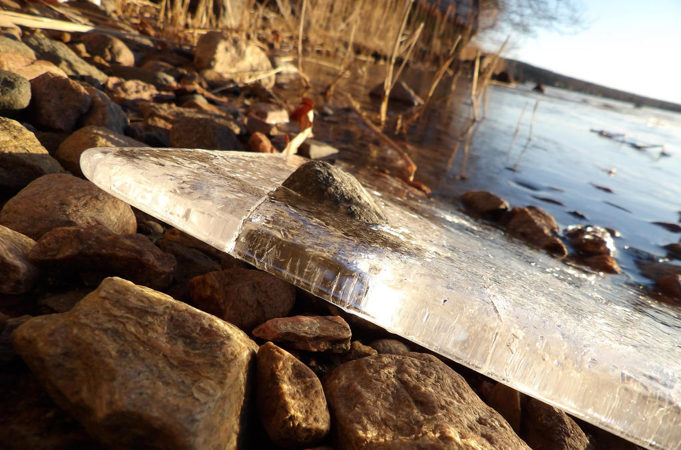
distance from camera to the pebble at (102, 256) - 30 cm.
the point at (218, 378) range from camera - 23 cm.
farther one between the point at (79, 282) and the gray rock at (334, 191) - The gray rock at (334, 191).
